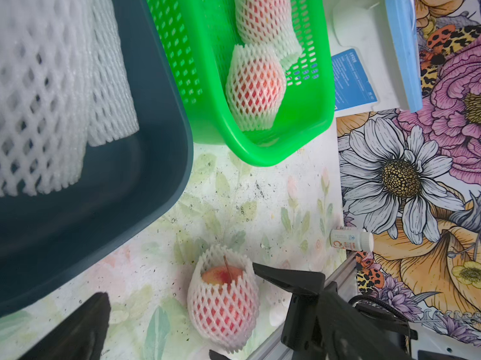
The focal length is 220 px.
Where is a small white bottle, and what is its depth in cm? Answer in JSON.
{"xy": [351, 239], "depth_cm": 50.6}
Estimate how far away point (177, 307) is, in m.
0.221
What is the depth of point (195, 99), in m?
0.162
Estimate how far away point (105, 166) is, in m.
0.179
